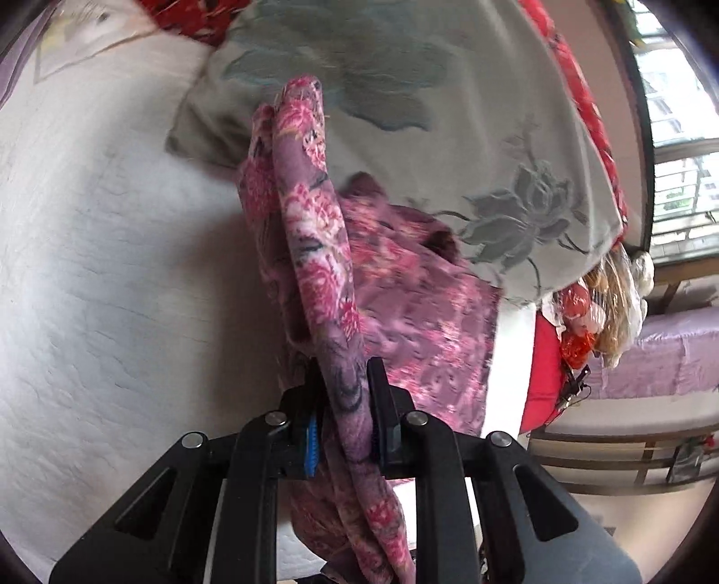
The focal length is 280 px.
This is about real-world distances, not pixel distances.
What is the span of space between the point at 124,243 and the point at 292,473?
151 mm

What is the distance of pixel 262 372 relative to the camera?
0.520 feet

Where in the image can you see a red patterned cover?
(579, 90)

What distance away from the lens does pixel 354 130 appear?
0.611ft

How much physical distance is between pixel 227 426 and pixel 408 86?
0.27 metres

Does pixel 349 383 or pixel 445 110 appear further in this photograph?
pixel 445 110

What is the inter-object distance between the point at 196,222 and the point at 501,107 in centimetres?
26.8

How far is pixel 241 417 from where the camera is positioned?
0.478 ft

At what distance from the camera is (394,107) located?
179 mm

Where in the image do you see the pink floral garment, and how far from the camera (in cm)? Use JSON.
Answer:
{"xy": [314, 252], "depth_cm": 8.1}

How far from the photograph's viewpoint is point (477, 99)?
0.18 metres

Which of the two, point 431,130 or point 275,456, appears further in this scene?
point 431,130

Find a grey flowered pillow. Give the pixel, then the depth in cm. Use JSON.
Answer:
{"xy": [449, 135], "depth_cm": 20.5}

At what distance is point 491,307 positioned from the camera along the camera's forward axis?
0.36 metres

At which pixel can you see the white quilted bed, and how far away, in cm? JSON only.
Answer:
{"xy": [112, 279], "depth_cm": 11.4}

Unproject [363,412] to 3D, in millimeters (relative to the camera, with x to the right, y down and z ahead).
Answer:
(4, 37, 83)

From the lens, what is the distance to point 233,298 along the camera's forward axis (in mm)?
156

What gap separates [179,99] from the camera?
0.466 feet

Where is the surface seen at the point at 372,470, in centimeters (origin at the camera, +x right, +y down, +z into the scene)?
(0.7, 5.9, 8.0)

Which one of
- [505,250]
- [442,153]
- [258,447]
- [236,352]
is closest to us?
[258,447]

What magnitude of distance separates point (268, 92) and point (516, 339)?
0.57 metres
